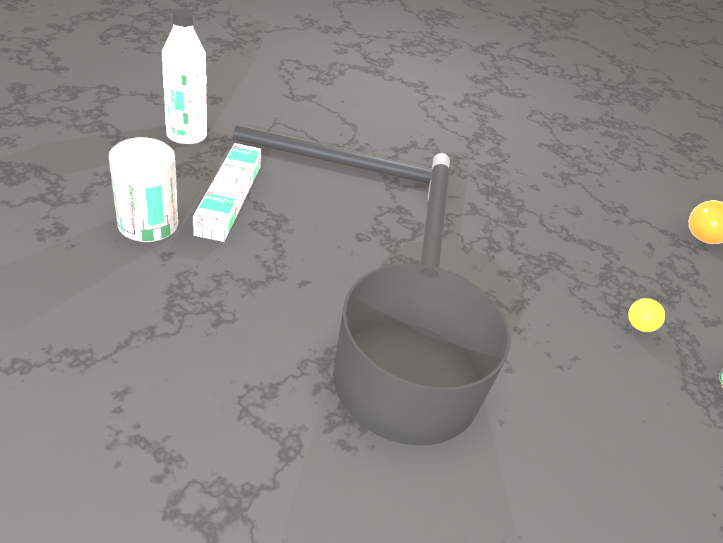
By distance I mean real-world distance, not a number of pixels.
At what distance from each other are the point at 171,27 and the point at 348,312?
876 mm

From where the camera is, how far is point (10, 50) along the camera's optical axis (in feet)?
3.57

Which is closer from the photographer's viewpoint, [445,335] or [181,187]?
[445,335]

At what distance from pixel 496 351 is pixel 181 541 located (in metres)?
0.35

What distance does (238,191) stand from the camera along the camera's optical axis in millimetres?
840

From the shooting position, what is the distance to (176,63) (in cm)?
87.7

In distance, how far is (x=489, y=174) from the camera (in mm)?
1035

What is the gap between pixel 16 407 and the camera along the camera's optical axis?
23.43 inches

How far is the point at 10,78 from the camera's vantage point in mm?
1022

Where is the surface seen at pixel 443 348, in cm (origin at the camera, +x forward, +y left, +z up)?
(73.1, -9.4, -8.9)

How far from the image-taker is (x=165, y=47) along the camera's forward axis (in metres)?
0.88

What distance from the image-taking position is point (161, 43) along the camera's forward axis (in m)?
1.20

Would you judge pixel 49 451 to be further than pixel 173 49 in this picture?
No

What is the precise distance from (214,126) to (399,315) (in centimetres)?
48.4

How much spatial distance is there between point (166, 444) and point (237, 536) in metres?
0.11

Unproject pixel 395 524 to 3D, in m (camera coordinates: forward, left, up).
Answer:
(0.569, -0.031, -0.228)
